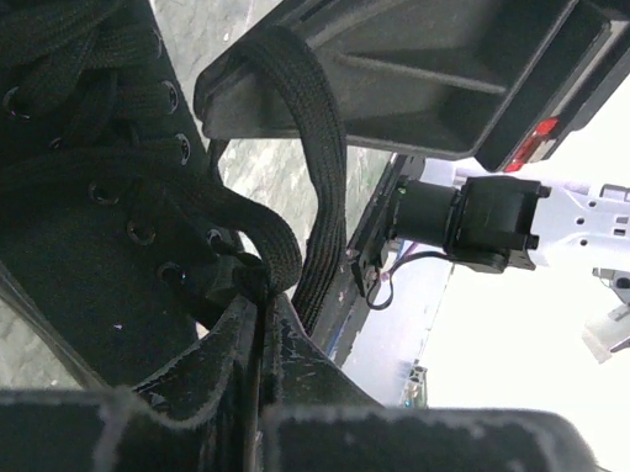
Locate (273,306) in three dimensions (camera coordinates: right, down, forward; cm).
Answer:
(-1.0, 1.6, 12.3)

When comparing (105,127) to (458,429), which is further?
(105,127)

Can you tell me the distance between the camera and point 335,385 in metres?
0.08

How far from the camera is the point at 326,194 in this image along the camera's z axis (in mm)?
131

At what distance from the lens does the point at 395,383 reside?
834mm

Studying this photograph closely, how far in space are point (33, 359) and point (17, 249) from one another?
2.77 inches

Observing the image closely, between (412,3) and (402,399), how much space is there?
0.88 m

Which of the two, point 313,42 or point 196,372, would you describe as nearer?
point 196,372

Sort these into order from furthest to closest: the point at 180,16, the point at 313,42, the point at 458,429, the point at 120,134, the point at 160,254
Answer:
the point at 180,16 > the point at 160,254 > the point at 120,134 > the point at 313,42 > the point at 458,429

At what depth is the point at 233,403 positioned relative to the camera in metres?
0.07

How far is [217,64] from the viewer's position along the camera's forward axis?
126mm

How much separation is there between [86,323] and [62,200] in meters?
0.05

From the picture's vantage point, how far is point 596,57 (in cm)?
13.4

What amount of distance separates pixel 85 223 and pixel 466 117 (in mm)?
114

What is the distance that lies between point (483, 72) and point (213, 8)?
148 mm

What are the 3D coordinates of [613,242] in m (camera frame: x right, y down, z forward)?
(0.239, 0.005, 0.437)

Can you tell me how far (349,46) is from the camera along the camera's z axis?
12.8 cm

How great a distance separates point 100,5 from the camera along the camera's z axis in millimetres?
127

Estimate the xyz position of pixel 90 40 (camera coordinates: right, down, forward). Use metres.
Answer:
(-0.056, -0.048, 0.128)

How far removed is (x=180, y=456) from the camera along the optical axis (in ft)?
0.15

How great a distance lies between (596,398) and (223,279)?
2.31 m

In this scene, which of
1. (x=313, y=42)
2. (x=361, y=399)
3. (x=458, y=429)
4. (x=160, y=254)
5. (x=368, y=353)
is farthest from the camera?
(x=368, y=353)

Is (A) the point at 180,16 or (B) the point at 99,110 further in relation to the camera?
(A) the point at 180,16
